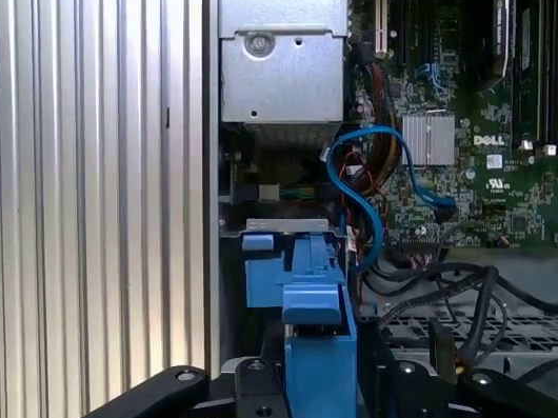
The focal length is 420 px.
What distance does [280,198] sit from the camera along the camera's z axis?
290mm

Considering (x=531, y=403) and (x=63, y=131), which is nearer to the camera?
(x=531, y=403)

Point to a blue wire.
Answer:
[375, 223]

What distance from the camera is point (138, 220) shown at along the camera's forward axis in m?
0.38

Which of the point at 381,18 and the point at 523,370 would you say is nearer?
the point at 523,370

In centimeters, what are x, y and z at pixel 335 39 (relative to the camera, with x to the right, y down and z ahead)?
(2.9, -8.7, 21.3)

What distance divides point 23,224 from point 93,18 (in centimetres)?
19.9

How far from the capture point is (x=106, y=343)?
38.4 cm

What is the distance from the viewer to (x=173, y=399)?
9.7cm

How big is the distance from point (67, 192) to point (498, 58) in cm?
37.0

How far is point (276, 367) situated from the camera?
0.11m

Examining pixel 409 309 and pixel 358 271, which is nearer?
pixel 358 271

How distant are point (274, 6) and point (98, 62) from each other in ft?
0.77

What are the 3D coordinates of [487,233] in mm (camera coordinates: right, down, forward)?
(182, 21, 357)

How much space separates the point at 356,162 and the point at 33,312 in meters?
0.32

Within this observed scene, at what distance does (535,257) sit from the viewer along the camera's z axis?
0.37 metres

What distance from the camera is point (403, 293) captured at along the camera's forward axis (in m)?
0.37

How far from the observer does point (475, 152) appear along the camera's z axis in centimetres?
35.5
